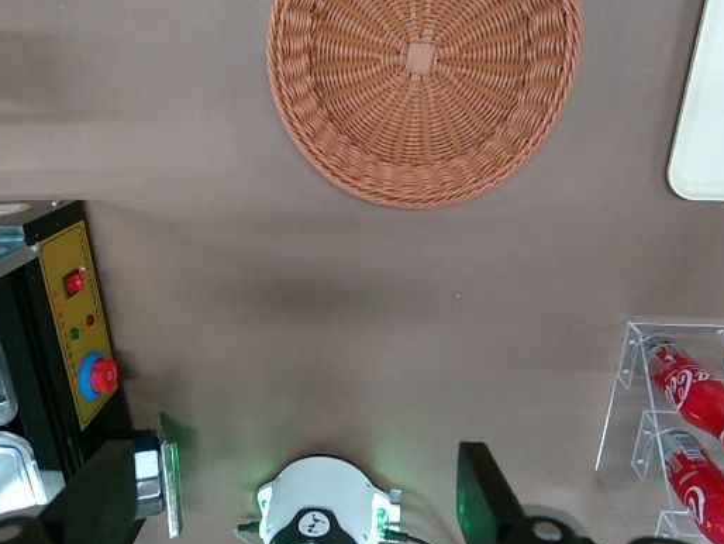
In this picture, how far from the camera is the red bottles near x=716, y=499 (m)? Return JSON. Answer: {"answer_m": 0.511}
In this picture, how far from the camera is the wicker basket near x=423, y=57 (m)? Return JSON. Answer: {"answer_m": 0.557}
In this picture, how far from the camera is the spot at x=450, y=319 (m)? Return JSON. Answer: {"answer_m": 0.670}
